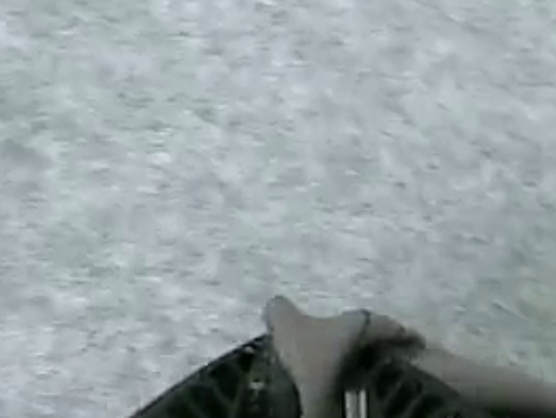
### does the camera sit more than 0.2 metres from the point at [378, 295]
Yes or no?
yes

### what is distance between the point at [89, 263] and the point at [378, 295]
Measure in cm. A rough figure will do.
approx. 8 centimetres

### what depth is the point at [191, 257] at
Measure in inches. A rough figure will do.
approx. 11 inches

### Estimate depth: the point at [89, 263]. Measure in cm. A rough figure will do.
approx. 28 centimetres

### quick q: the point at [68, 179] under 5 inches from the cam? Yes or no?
no

